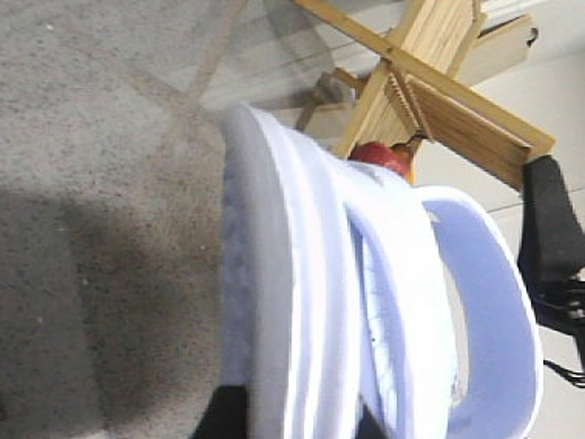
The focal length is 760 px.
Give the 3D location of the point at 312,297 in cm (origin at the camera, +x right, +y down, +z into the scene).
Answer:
(0.3, 1.0, 10.0)

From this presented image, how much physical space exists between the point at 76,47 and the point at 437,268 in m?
0.305

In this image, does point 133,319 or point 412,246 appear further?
point 133,319

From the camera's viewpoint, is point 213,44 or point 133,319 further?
point 213,44

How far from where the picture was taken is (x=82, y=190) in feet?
1.240

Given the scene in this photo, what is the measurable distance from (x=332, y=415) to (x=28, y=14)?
0.329m

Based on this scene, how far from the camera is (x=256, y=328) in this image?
10.0cm

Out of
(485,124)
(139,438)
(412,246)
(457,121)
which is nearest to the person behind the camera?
(412,246)

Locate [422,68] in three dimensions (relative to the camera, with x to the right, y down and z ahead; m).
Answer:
(0.148, -0.172, 0.873)

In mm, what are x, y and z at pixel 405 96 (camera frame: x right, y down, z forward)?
(150, -163, 1014)

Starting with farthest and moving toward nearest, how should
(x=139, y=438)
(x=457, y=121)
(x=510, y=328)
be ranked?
(x=457, y=121) → (x=139, y=438) → (x=510, y=328)

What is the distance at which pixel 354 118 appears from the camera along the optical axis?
2.901ft

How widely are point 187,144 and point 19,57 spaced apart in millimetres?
200

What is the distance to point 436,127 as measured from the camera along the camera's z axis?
3.586 ft

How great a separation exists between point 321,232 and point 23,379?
22.5 cm

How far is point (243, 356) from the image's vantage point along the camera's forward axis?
10.6 centimetres

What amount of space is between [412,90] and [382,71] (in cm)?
6.7

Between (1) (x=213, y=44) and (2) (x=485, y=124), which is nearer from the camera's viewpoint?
(1) (x=213, y=44)

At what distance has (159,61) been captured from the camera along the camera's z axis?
1.737ft

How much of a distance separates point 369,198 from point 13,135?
0.231 meters

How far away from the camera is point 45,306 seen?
322mm

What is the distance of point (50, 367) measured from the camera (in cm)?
31.4

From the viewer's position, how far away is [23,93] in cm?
34.8
